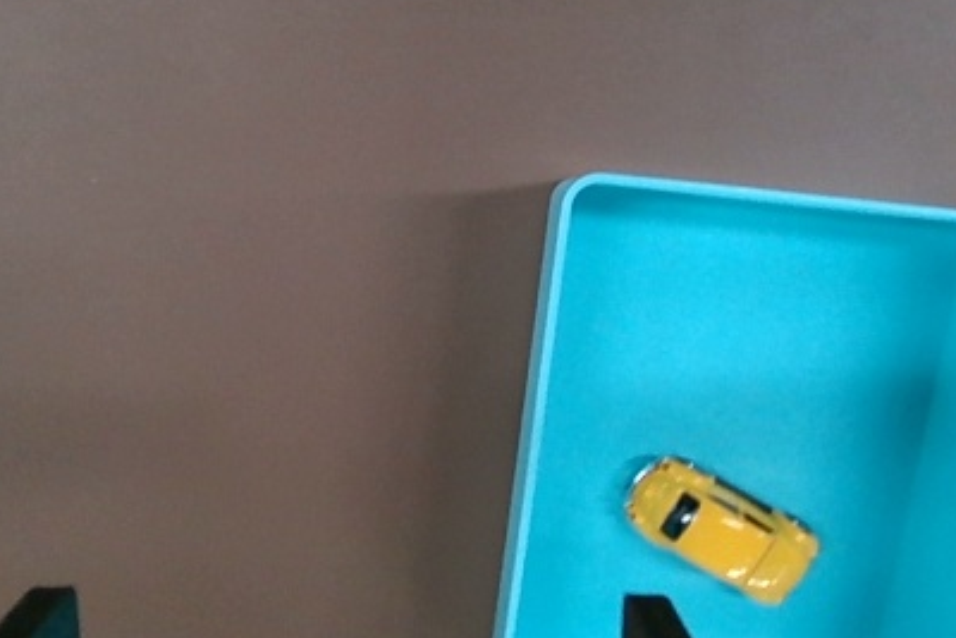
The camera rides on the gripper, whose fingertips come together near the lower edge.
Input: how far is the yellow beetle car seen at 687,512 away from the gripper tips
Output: 36.2 cm
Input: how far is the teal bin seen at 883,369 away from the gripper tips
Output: 42.6 cm
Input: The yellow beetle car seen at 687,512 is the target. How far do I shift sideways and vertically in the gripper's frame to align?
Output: right 15.5 cm and down 10.0 cm
